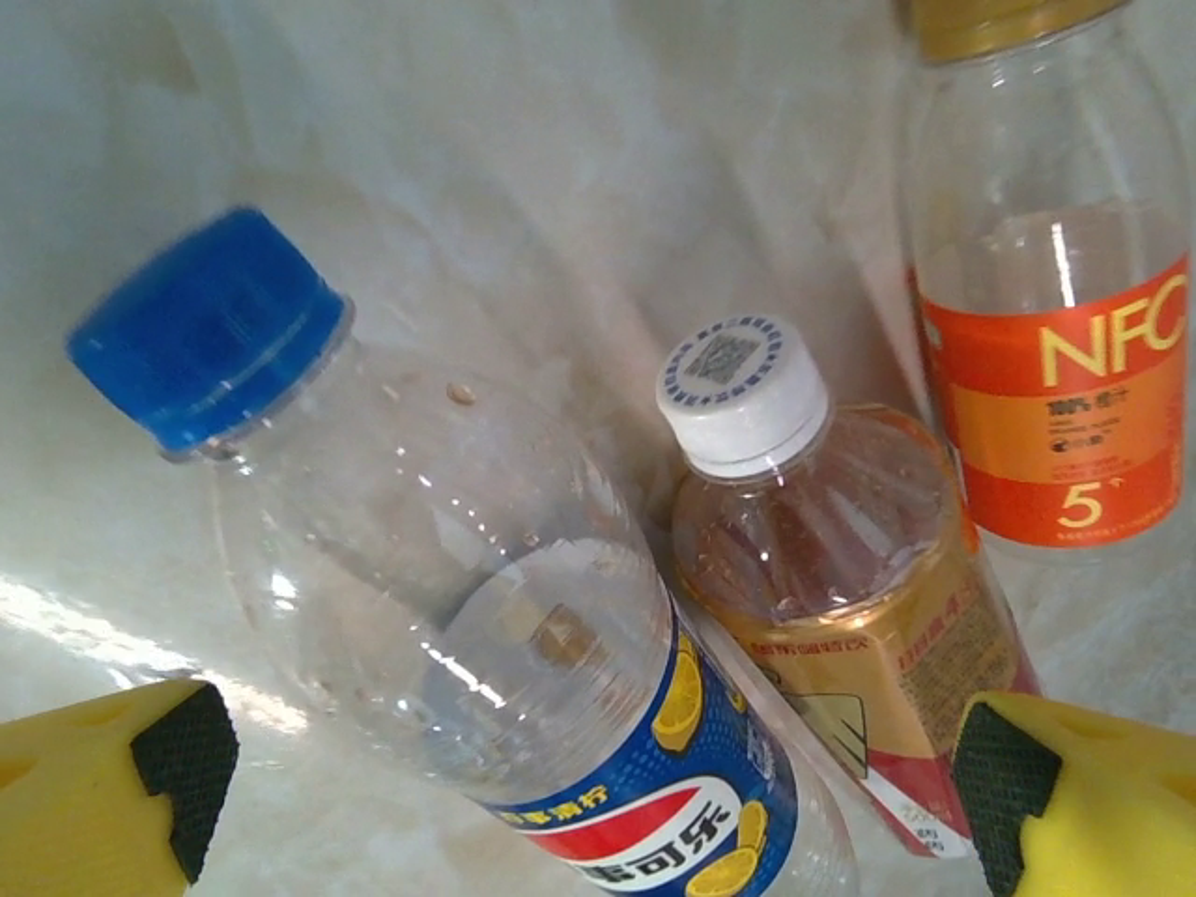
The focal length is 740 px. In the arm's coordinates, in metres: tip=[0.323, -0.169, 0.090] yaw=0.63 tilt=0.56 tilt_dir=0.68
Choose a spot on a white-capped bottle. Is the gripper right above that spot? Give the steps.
White-capped bottle: pixel (823, 580)
Spot straight below the gripper: (468, 576)
Offset right in the picture ≈ 0.067 m
Offset up in the picture ≈ -0.014 m
Picture right, in the arm's axes = (cos(yaw), sin(yaw)) = (cos(0.63), sin(0.63)) = (0.808, 0.589)
Picture up, in the arm's axes = (-sin(yaw), cos(yaw)) = (-0.589, 0.808)
Move = offset right * picture right + offset up * picture up = 0.067 * (0.808, 0.589) + (-0.014) * (-0.589, 0.808) = (0.062, 0.028) m
Target = tip + move = (0.323, -0.169) + (0.062, 0.028) = (0.385, -0.141) m
Length of the move = sqrt(0.062^2 + 0.028^2) = 0.068 m
Lined up (within 0.02 m)? 0.068 >= 0.02, so no
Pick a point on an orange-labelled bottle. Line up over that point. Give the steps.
Orange-labelled bottle: pixel (1058, 357)
Spot straight below the gripper: (468, 576)
Offset right in the picture ≈ 0.141 m
Offset up in the picture ≈ 0.021 m
Picture right, in the arm's axes = (cos(yaw), sin(yaw)) = (cos(0.63), sin(0.63)) = (0.808, 0.589)
Picture up, in the arm's axes = (-sin(yaw), cos(yaw)) = (-0.589, 0.808)
Move = offset right * picture right + offset up * picture up = 0.141 * (0.808, 0.589) + 0.021 * (-0.589, 0.808) = (0.102, 0.100) m
Target = tip + move = (0.323, -0.169) + (0.102, 0.100) = (0.425, -0.069) m
Length of the move = sqrt(0.102^2 + 0.100^2) = 0.143 m
Lined up before moving (within 0.02 m)? 0.143 >= 0.02, so no
